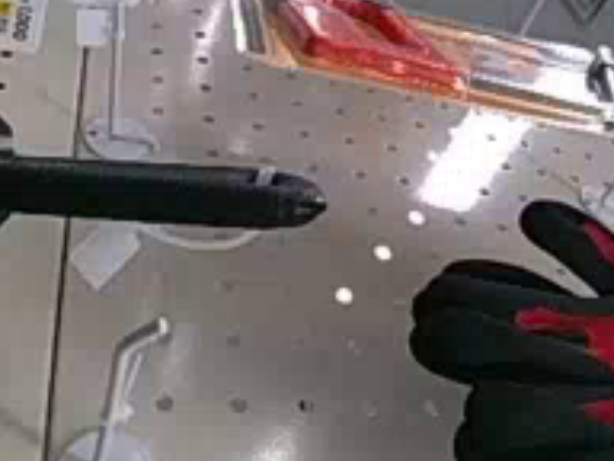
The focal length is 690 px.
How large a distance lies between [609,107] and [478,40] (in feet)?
0.25

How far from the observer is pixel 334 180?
392 mm

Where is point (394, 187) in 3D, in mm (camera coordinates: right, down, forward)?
(51, -26, 408)

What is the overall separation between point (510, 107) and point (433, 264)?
95 millimetres

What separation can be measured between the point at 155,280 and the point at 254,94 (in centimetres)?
16.4

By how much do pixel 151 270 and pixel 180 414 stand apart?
0.07 metres

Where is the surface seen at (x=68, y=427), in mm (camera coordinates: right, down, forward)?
(-83, 69, 246)

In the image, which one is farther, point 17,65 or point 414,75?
point 17,65

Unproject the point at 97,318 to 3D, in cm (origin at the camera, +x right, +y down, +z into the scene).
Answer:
(-8.4, 3.5, 27.8)

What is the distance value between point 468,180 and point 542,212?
17.8cm

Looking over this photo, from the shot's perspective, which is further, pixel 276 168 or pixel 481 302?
pixel 276 168

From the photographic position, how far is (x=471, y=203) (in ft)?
1.40

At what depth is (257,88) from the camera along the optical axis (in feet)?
1.40

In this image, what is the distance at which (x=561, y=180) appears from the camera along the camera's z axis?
18.97 inches

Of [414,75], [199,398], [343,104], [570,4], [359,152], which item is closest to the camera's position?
[199,398]

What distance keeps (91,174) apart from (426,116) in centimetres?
38.2

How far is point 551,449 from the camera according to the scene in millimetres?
190

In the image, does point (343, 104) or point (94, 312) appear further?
point (343, 104)

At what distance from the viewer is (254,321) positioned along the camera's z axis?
30.6cm

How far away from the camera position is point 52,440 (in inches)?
9.50

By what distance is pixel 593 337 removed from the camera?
0.754 ft

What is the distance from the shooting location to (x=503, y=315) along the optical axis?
21.2 centimetres

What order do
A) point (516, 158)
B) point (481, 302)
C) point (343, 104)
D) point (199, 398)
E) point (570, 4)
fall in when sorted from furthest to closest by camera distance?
point (570, 4) > point (516, 158) > point (343, 104) > point (199, 398) > point (481, 302)
